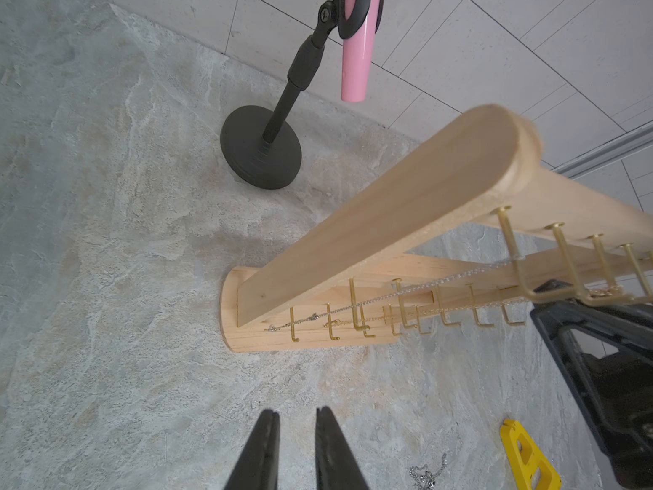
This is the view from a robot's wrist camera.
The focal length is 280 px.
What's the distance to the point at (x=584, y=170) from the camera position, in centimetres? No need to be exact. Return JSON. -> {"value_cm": 70}
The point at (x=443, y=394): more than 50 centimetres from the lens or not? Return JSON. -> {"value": false}
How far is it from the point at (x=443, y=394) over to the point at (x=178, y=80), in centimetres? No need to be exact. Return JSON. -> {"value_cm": 53}
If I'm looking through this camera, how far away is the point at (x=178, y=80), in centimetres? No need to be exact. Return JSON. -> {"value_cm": 35}
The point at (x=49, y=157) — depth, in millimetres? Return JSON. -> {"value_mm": 245}
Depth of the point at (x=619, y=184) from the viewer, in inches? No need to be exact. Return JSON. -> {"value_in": 26}
